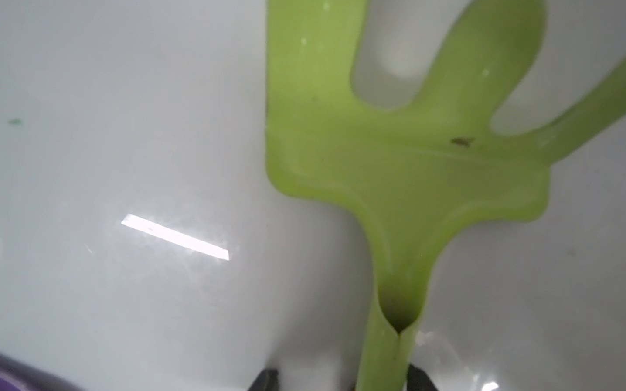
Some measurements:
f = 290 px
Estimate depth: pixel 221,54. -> about 66 mm
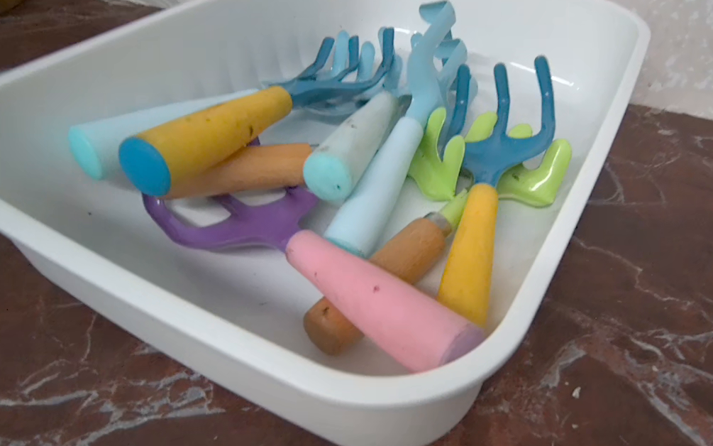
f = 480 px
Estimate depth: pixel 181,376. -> about 219 mm
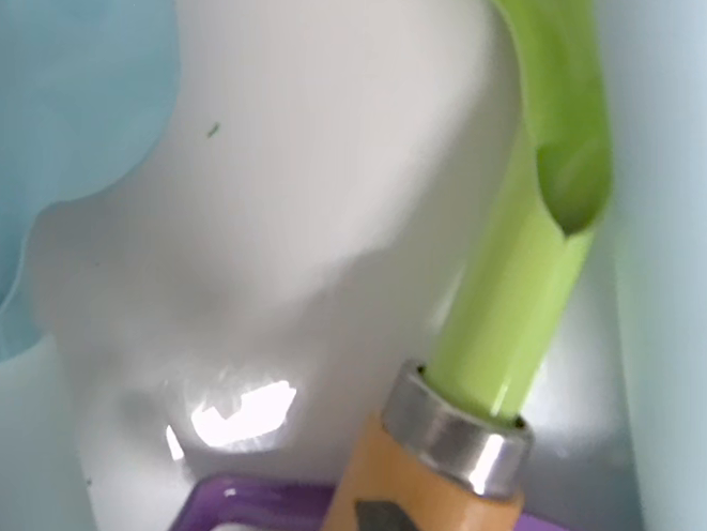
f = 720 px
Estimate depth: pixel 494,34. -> about 113 mm
